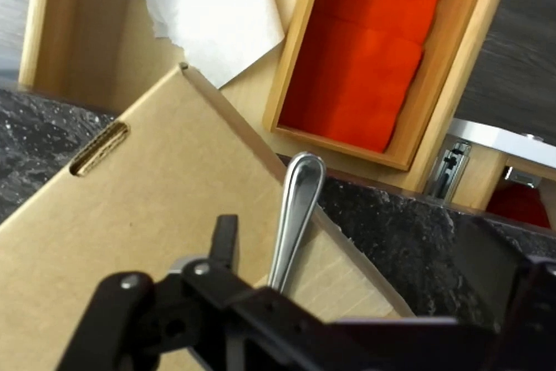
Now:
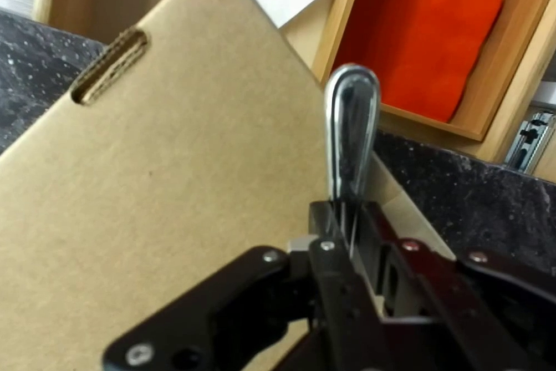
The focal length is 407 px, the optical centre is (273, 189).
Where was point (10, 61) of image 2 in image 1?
[8, 125]
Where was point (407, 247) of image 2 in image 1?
on the gripper
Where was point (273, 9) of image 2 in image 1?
[230, 59]
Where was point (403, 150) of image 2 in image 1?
[335, 188]
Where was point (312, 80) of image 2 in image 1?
[252, 152]
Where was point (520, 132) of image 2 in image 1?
[444, 159]
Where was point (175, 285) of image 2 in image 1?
hidden
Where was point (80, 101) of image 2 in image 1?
[76, 173]
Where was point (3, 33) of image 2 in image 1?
[1, 104]
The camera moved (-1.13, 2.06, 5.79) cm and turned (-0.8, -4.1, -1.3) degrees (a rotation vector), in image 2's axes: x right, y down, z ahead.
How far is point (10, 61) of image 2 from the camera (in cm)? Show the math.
Same point in image 1: (8, 125)
Lens distortion: small
Corrected for the turn = (8, 125) rotated by (0.8, 4.1, 1.3) degrees = (49, 117)
Disparity in y = 117 − 61 = 56 px
Pixels from centre = 117 − 189 = -72 px
Depth = (focal length × move down − pixels from centre × move ahead) ÷ disparity = (407 × 2.06 − (-72) × 5.79) ÷ 56 = (838.42 − (-416.88)) ÷ 56 = 1255.3 ÷ 56 = 22.4 cm
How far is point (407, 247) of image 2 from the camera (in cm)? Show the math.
Same point in image 1: it moves with the camera, so can't triangulate
Estimated depth ≈ 12.9 cm
